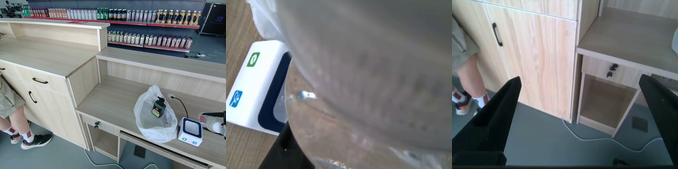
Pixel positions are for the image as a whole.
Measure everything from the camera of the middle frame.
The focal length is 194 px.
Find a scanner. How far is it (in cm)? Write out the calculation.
Location: (249, 93)
Edges: (250, 128), (275, 40)
Apparent size = sqrt((275 - 250)**2 + (128 - 40)**2) = 91 px
Real size ~ 10.8 cm
Depth = focal length * real size / apparent size = 194 * 10.8 / 91 = 23.0 cm
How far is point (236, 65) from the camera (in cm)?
24.0
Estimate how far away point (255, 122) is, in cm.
21.8
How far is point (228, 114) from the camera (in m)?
0.22
